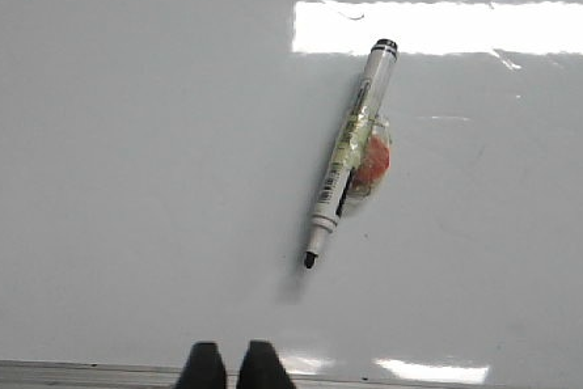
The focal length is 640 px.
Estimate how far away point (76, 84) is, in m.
0.38
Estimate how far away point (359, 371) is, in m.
0.33
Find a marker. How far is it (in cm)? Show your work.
Position in the image: (351, 143)
Opposite edges: (333, 148), (363, 158)
Span in pixels = √((363 - 333)² + (158 - 148)²) = 32 px
Physical span ≈ 1.6 cm
Distance = focal length × physical span / span in pixels = 640 × 1.6 / 32 = 32.0 cm
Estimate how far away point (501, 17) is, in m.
0.39
